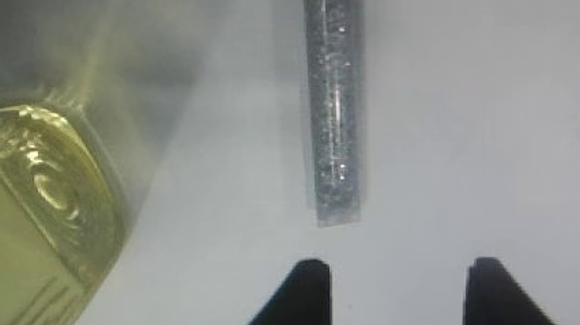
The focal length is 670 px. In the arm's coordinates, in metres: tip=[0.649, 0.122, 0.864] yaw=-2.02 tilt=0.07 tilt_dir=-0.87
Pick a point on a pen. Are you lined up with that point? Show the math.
Pen: at (328, 71)
Where the gripper would land: (386, 142)
Error right in the picture ≈ -0.018 m
Error up in the picture ≈ 0.023 m
Picture right, in the arm's axes = (cos(yaw), sin(yaw)) = (cos(-2.02), sin(-2.02)) = (-0.434, -0.901)
Picture up, in the arm's axes = (-sin(yaw), cos(yaw)) = (0.901, -0.434)
Move = error right × picture right + error up × picture up = -0.018 × (-0.434, -0.901) + 0.023 × (0.901, -0.434) = (0.029, 0.006) m
Goal = tip + move = (0.649, 0.122) + (0.029, 0.006) = (0.678, 0.128) m
Length of the move = √(0.029² + 0.006²) = 0.030 m
Lined up (within 0.02 m)? 0.030 ≥ 0.02, so no
